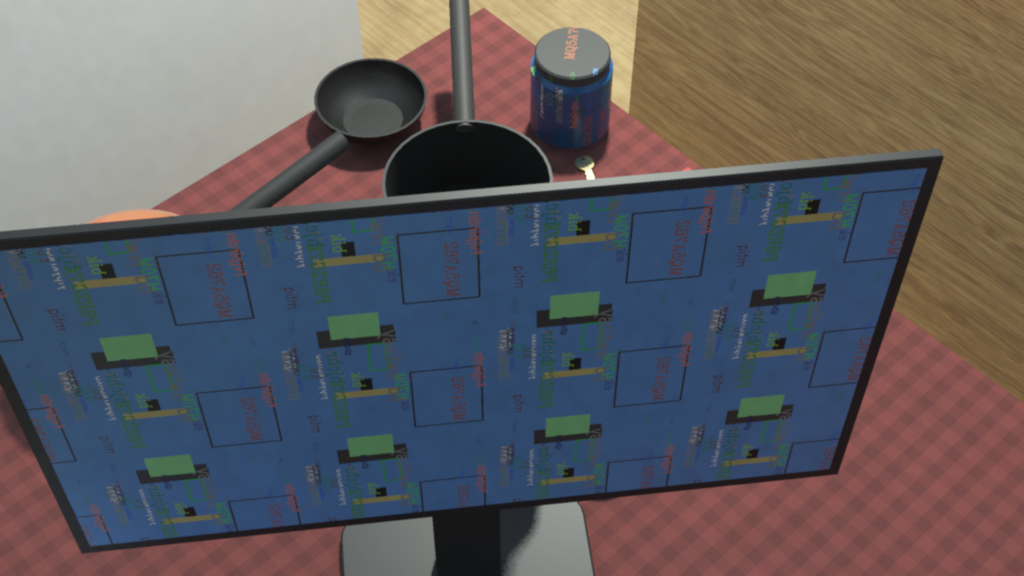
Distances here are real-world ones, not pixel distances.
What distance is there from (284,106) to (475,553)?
983 mm

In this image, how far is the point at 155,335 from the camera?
0.945m

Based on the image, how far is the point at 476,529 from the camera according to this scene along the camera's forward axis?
47.80 inches

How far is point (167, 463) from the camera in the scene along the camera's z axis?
1.063 m

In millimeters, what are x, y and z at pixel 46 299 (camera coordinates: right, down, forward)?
(-286, 7, 905)

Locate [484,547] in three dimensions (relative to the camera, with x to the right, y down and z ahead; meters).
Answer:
(-0.023, 0.219, 1.240)

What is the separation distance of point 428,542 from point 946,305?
0.879 m

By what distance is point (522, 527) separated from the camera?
4.316ft

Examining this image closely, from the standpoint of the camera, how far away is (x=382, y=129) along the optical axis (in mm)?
1632

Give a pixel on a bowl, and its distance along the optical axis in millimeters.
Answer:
(371, 100), 1660 millimeters

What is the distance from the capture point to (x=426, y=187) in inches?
61.60

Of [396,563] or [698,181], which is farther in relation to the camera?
[396,563]

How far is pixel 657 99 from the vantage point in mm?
2120

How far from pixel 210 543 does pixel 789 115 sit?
3.214 ft

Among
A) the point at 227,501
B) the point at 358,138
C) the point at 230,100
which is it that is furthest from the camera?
the point at 230,100

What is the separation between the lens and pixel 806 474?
118.8 cm

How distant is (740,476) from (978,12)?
2.229ft

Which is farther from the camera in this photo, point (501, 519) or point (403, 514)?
point (501, 519)
